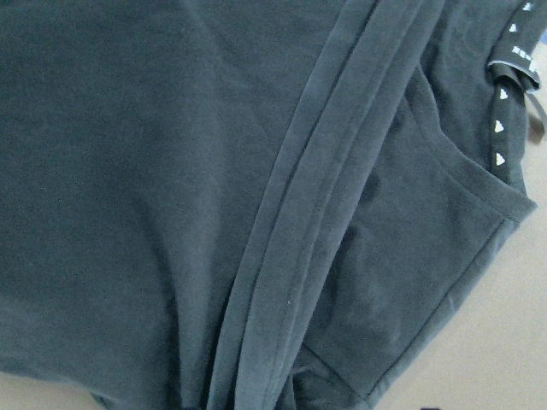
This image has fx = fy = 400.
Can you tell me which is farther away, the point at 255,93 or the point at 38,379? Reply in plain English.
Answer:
I'd go with the point at 255,93.
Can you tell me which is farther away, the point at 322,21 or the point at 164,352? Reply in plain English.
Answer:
I'd go with the point at 322,21.
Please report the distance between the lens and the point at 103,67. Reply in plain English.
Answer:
The camera is 19.3 centimetres from the point at 103,67.
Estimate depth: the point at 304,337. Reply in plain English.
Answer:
It's roughly 19.8 centimetres from the lens.
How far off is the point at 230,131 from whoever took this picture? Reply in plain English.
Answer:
That's 20.3 centimetres.
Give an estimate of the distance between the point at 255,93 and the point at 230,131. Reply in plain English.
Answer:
approx 2.6 centimetres
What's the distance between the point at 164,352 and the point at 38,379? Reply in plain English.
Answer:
approx 5.5 centimetres
